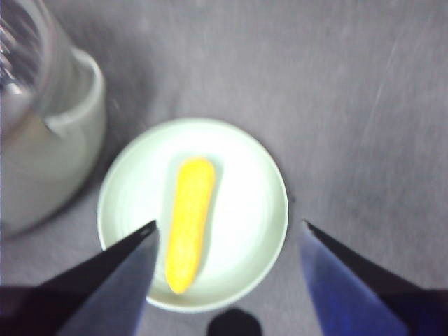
(1) the yellow corn how wide
(Unit: cm)
Solution: Approx. 3.3 centimetres.
(2) Longest side of the yellow corn — how long (cm)?
Solution: Approx. 13.7 centimetres.
(3) Depth reading at the matte pale green plate (cm)?
Solution: Approx. 35.0 centimetres.
